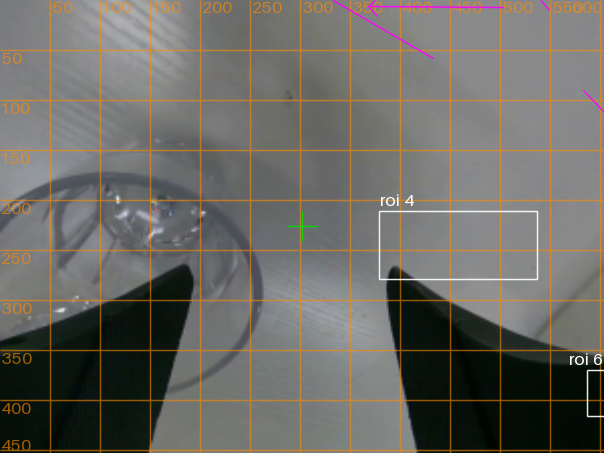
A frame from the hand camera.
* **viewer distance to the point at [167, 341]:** 12.2 centimetres
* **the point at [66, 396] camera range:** 7.0 centimetres
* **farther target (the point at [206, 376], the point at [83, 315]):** the point at [206, 376]
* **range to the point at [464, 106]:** 21.0 centimetres
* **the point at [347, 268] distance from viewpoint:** 23.8 centimetres
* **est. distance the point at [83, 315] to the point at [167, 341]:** 3.3 centimetres
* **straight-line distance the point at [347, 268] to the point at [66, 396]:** 18.3 centimetres
